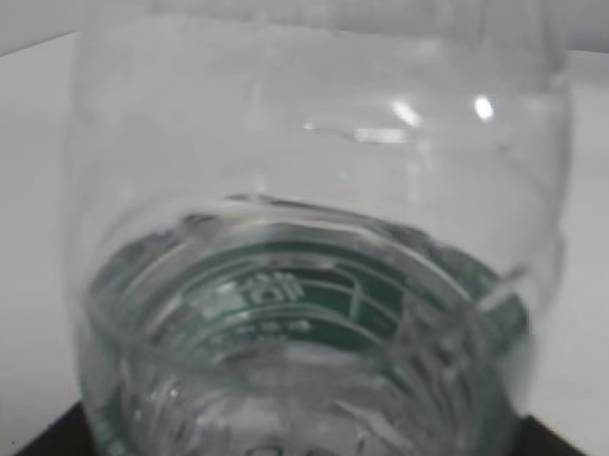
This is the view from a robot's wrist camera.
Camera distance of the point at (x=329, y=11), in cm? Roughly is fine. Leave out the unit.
48
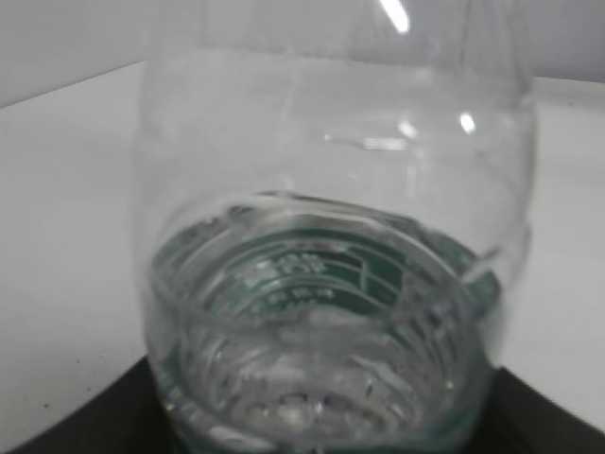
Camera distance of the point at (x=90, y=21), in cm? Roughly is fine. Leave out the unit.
48
